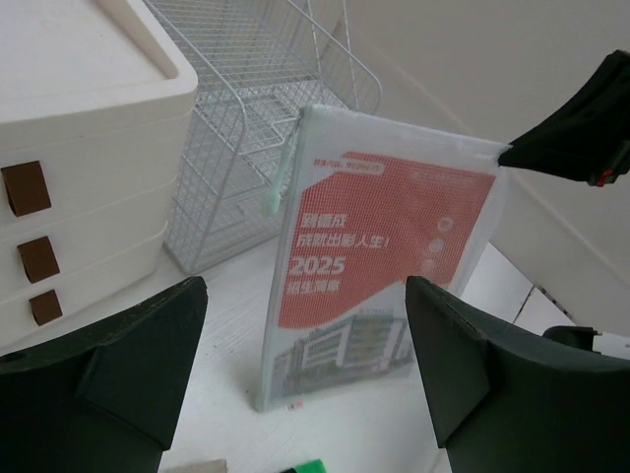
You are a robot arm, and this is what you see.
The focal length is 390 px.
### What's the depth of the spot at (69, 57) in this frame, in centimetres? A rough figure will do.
27 centimetres

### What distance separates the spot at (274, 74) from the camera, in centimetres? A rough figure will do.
79 centimetres

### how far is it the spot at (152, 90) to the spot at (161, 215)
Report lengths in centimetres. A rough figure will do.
15 centimetres

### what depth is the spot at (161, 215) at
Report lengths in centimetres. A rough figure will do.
39 centimetres

